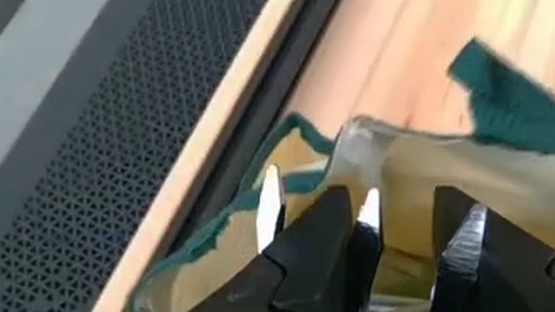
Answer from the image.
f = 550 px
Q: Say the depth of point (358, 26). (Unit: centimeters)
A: Around 30.8 cm
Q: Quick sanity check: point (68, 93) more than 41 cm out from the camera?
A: Yes
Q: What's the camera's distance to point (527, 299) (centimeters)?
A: Around 6.1 cm
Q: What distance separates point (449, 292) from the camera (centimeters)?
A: Around 8.5 cm
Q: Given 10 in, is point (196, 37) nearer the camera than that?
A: No
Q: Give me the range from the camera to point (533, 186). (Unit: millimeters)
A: Around 118 mm
